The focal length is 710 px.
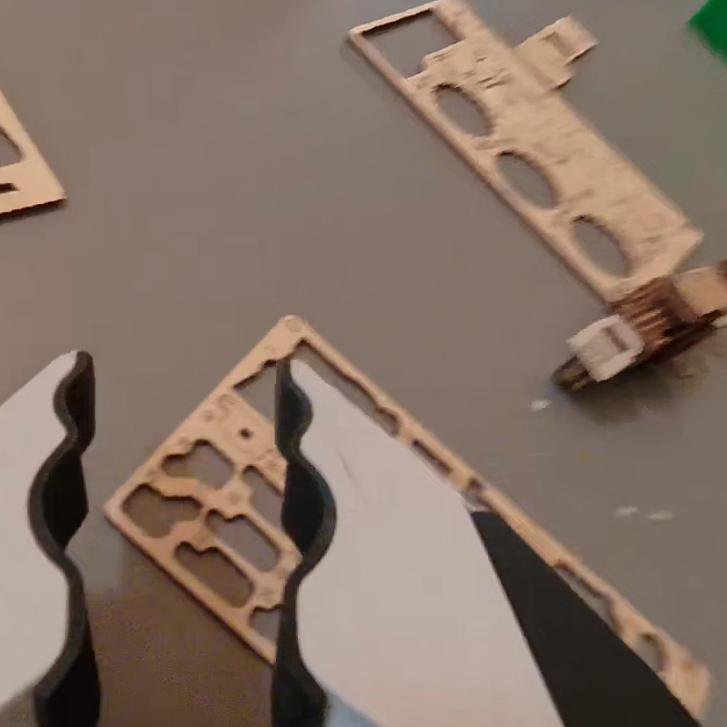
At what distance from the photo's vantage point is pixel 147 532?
0.538ft

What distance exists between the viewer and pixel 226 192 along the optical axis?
240 millimetres

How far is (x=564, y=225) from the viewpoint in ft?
1.071

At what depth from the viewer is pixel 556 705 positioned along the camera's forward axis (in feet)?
0.237

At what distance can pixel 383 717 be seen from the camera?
6.7 cm

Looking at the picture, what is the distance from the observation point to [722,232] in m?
0.399

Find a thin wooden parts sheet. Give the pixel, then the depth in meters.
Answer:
(213, 498), 0.176 meters
